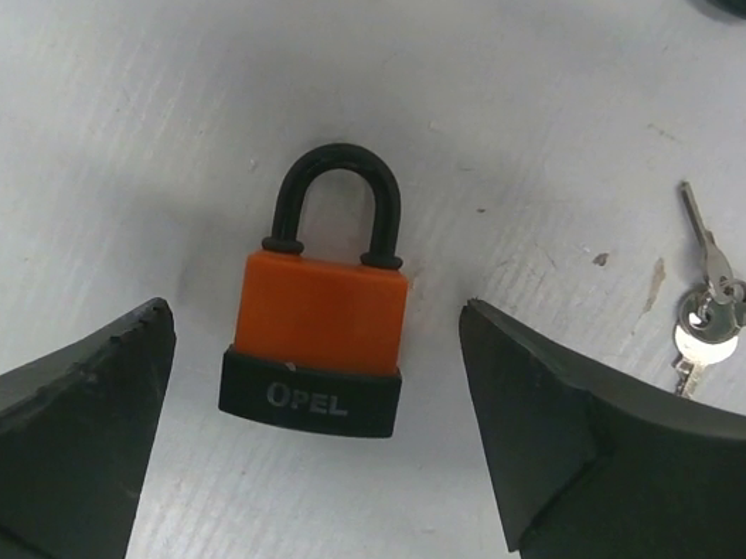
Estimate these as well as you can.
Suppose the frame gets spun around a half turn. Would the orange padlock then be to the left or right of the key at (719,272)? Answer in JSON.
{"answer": "right"}
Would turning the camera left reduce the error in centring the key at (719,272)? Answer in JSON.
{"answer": "no"}
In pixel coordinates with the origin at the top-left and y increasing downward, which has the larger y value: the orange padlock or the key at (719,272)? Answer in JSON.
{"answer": "the orange padlock"}
